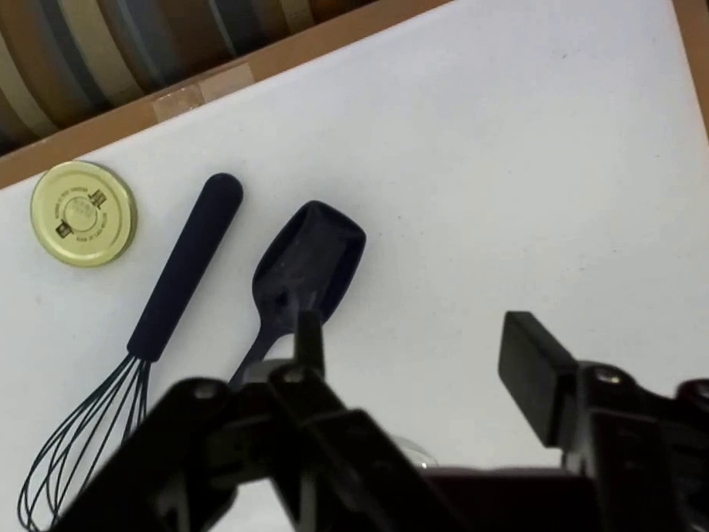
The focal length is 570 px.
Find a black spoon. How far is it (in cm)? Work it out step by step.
Location: (310, 263)
Edges: (253, 277), (326, 321)
Size in the image = sqrt((326 - 253)**2 + (321 - 277)**2) = 85 px
True size ~ 5.3 cm
Distance from the camera = focal length * true size / size in the image = 570 * 5.3 / 85 = 35.5 cm
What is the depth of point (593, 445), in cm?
9.4
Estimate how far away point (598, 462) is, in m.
0.09
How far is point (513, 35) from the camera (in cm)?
32.2
